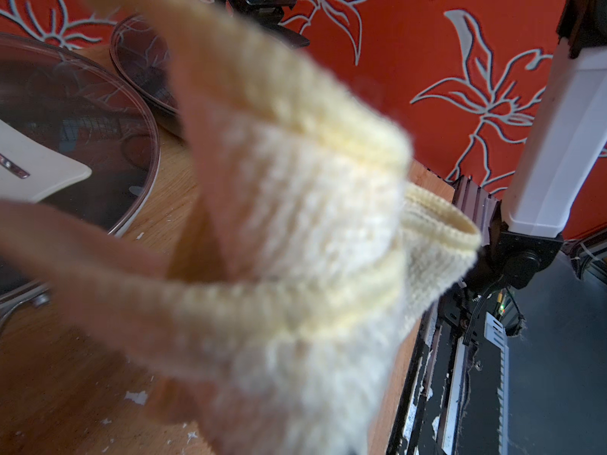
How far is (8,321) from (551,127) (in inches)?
21.63

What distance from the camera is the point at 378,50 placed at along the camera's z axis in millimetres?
605

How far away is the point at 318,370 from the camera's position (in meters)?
0.065

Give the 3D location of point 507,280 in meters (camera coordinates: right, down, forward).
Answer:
(0.298, 0.073, 0.388)

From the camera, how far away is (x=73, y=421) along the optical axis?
204 millimetres

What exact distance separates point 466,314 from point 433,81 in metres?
0.474

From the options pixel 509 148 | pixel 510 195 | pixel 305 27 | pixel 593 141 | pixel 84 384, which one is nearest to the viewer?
pixel 84 384

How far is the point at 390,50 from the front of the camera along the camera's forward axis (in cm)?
59.3

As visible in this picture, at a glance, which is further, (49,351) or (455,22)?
(455,22)

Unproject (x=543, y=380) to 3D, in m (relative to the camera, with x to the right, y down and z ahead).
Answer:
(0.357, 0.215, 0.402)

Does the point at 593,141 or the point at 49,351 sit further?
the point at 593,141

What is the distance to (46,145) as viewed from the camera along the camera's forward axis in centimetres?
27.1

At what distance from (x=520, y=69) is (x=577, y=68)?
356mm

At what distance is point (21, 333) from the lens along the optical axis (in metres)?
0.218

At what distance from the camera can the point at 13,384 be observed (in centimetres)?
20.2

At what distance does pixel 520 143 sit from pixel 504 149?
2.8 centimetres

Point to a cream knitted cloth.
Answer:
[299, 236]

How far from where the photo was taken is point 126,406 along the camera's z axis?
0.720ft
